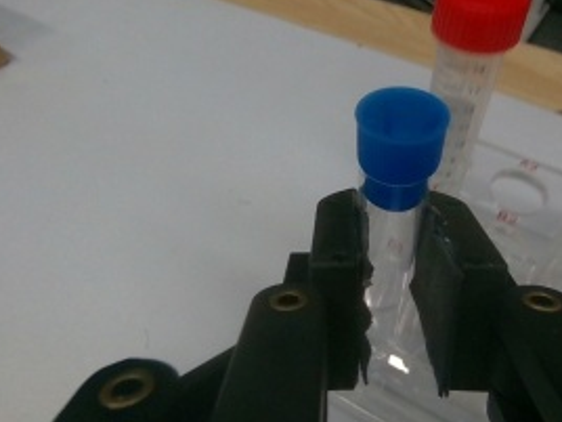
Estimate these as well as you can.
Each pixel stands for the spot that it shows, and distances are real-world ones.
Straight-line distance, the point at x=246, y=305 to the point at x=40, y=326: 8 centimetres.
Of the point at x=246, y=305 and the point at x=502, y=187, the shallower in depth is the point at x=502, y=187.
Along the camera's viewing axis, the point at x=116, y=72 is 30 centimetres out.
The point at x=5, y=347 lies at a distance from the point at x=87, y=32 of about 23 centimetres.
